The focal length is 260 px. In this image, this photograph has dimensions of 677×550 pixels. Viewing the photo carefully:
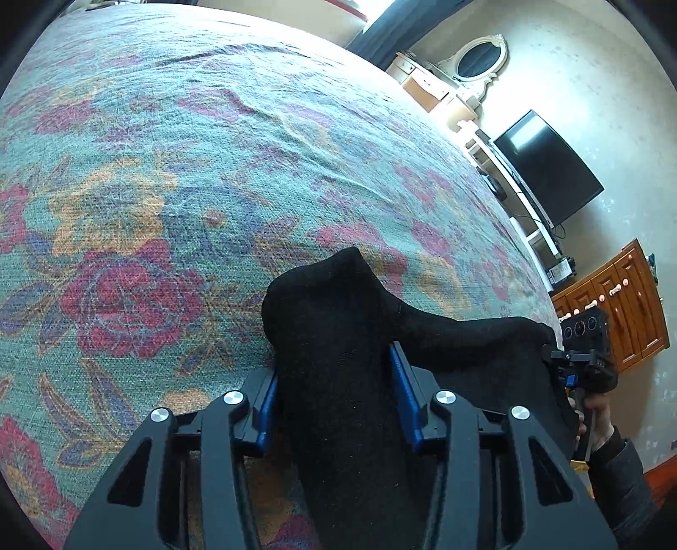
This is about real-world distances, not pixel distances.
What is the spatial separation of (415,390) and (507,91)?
2.668 m

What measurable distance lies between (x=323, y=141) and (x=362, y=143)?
6.7 centimetres

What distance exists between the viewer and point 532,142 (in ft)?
4.119

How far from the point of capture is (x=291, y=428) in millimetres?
83

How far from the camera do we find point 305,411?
82 mm

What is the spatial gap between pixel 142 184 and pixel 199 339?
0.294ft

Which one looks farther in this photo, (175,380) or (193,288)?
(193,288)

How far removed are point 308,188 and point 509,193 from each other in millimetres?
1857

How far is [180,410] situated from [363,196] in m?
0.195

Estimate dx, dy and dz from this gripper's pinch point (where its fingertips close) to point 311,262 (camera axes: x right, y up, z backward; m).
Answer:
(-0.015, 0.046, -0.012)

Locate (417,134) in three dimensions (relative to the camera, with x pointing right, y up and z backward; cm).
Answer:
(17.0, 32.2, -48.0)

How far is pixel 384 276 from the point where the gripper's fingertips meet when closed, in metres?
0.062

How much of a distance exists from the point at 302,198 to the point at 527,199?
1.703 m

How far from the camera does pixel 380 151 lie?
11.44 inches

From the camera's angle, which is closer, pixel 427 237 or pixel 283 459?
pixel 283 459

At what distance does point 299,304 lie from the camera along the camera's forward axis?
90mm

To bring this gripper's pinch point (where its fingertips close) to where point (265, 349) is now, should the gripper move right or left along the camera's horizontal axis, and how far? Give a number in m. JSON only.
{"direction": "left", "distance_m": 0.031}

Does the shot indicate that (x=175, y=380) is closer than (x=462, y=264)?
Yes

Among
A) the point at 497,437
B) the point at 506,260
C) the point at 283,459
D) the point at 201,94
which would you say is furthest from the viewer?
the point at 506,260

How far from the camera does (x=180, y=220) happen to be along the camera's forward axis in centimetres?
10.6

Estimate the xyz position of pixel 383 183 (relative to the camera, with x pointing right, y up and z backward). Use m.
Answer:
(0.045, 0.100, -0.246)

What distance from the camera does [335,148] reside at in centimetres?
23.2

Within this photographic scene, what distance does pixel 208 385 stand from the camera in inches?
3.31

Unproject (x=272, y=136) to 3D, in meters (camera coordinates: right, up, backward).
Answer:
(-0.054, 0.119, -0.183)

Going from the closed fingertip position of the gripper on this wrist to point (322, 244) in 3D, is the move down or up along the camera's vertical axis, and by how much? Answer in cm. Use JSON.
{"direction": "up", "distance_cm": 5.7}

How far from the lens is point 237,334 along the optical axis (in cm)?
10.1

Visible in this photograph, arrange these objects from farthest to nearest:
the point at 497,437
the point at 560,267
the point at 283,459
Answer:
1. the point at 560,267
2. the point at 283,459
3. the point at 497,437
